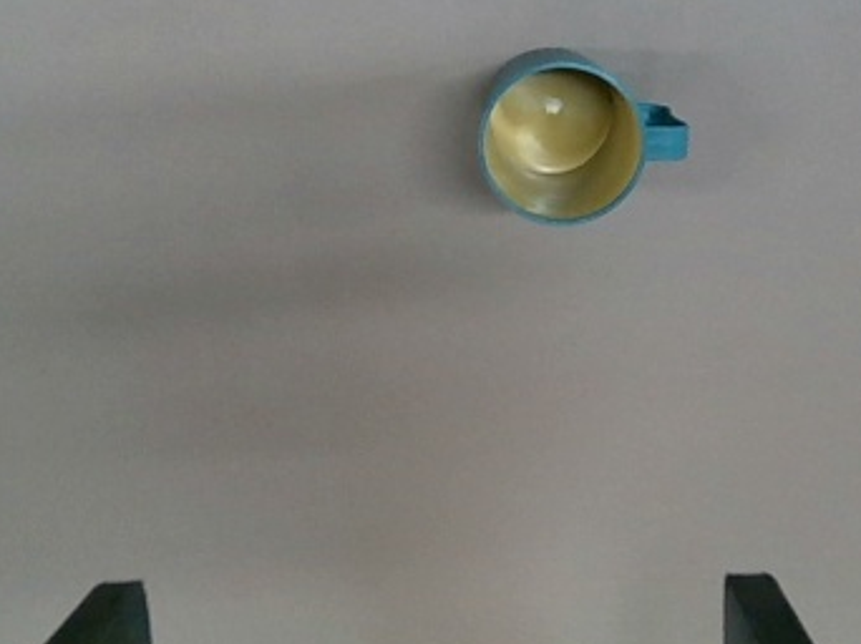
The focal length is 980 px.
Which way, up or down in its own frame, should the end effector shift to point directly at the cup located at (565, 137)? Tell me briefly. The gripper should go up.
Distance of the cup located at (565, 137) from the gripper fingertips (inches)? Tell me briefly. 16.4 inches.
